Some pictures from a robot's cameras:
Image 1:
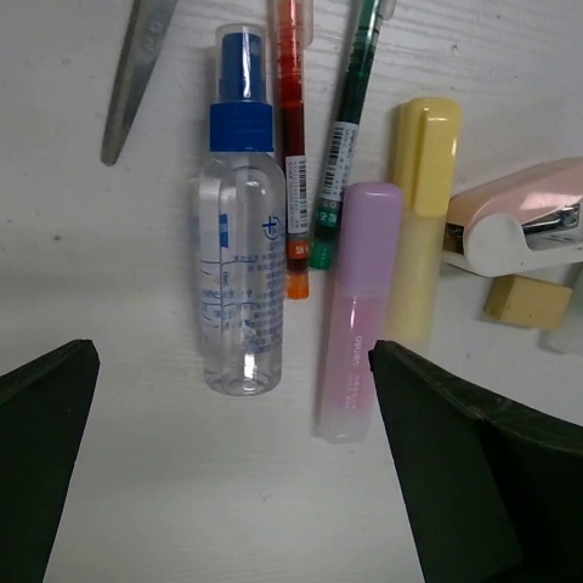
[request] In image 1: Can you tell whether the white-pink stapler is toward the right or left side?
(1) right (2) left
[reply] (1)
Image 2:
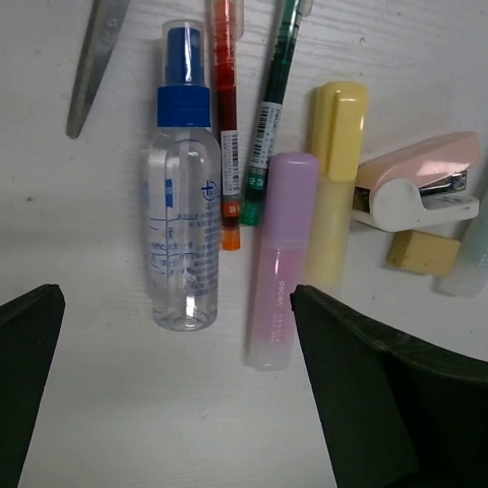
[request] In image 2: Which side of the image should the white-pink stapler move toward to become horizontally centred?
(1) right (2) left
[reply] (2)
